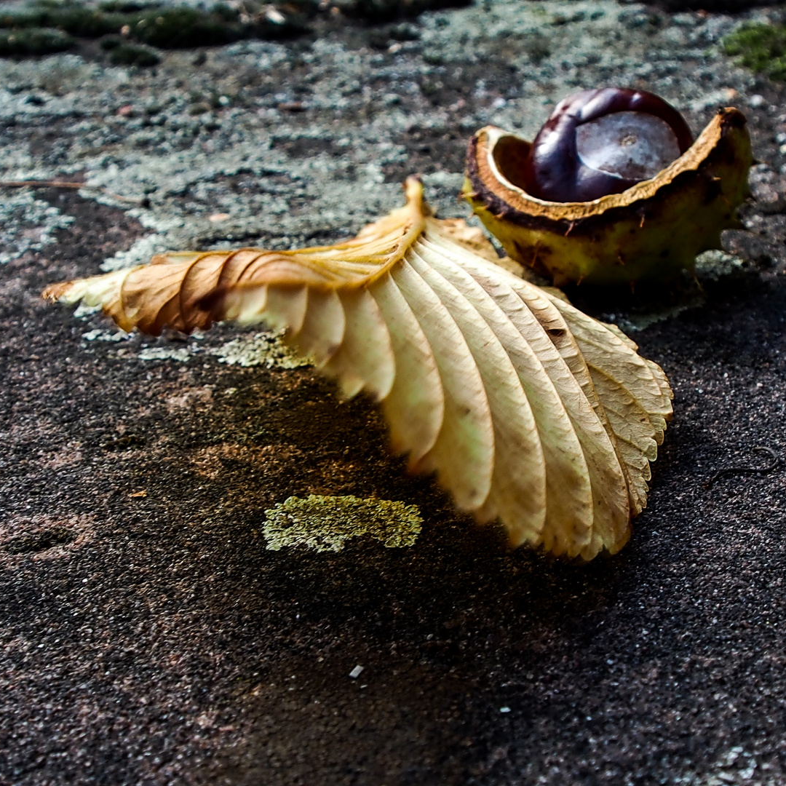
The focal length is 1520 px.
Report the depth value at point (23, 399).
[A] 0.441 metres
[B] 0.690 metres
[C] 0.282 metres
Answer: [C]
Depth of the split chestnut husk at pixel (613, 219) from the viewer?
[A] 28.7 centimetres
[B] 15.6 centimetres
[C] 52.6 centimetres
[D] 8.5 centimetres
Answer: [A]
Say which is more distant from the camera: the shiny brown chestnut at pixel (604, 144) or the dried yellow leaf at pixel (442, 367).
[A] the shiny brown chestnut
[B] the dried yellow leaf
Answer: [A]
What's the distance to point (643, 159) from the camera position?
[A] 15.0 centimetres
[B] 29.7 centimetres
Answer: [B]
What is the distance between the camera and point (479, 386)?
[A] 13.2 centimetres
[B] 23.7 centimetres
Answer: [B]
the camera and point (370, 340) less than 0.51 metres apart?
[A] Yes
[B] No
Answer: [A]
